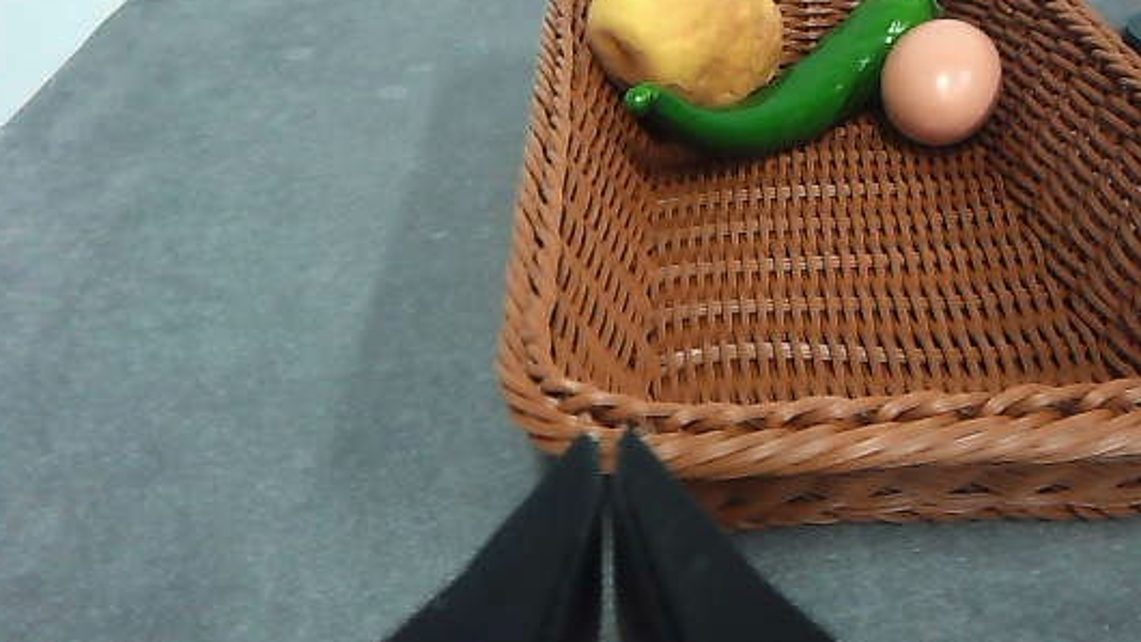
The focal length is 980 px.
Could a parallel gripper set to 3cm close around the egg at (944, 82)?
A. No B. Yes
A. No
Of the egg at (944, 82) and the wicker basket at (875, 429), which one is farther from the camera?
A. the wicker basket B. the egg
B. the egg
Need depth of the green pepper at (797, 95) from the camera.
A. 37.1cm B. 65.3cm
A. 37.1cm
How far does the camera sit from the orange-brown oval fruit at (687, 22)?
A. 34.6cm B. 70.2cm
A. 34.6cm
